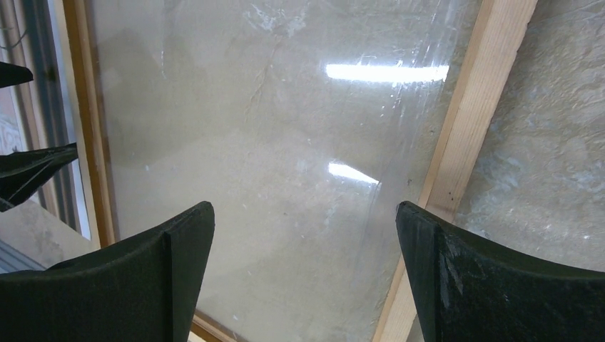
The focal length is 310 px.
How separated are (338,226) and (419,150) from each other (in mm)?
74

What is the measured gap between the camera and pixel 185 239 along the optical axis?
11.2 centimetres

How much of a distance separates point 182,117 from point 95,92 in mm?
114

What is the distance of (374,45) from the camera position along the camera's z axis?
0.540ft

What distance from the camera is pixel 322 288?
233mm

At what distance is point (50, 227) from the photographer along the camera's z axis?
0.440 m

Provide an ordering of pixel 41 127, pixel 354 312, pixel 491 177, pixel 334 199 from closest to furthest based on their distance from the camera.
1. pixel 491 177
2. pixel 334 199
3. pixel 354 312
4. pixel 41 127

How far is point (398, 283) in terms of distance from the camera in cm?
18.7

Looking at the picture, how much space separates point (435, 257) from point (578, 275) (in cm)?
4.6

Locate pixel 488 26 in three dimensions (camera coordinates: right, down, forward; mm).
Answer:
(73, -61, 125)

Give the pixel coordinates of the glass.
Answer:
[271, 128]

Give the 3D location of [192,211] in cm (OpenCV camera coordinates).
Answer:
(-4.7, 1.4, 12.5)

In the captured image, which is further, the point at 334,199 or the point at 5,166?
the point at 5,166

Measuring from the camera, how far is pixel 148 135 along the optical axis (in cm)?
27.5

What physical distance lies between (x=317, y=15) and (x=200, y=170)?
0.152 metres

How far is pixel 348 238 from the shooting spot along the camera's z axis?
0.209m

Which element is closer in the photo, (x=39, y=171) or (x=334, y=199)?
(x=334, y=199)

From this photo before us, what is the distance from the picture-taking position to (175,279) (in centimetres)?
10.4
